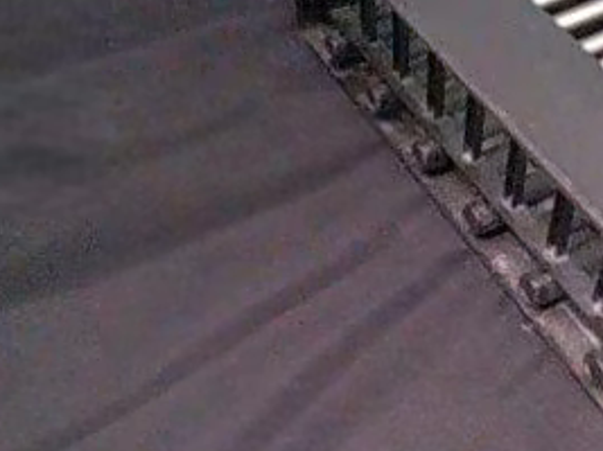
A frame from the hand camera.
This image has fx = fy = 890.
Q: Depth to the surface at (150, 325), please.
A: 28 cm
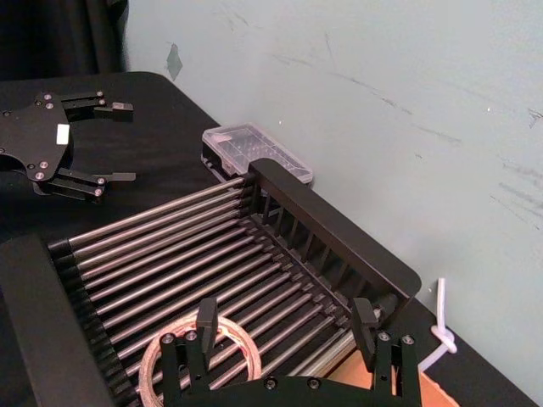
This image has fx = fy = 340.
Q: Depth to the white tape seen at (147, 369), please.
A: 26 cm
